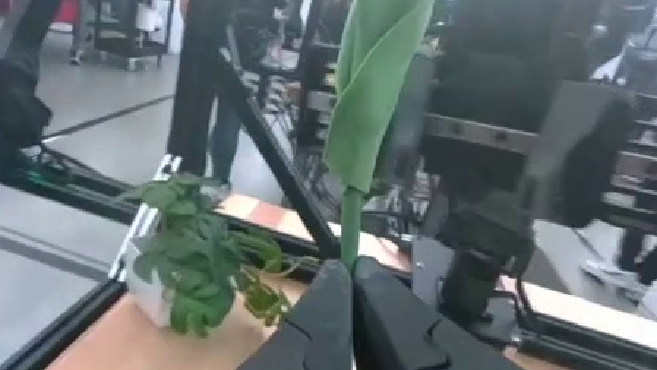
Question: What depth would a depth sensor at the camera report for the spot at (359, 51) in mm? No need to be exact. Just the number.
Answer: 108

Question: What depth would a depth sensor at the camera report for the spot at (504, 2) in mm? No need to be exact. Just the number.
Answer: 224

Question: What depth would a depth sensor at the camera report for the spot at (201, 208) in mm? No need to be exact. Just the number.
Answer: 414

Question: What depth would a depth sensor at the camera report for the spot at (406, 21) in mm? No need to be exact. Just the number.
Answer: 105

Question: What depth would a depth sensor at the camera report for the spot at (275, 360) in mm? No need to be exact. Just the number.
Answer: 61

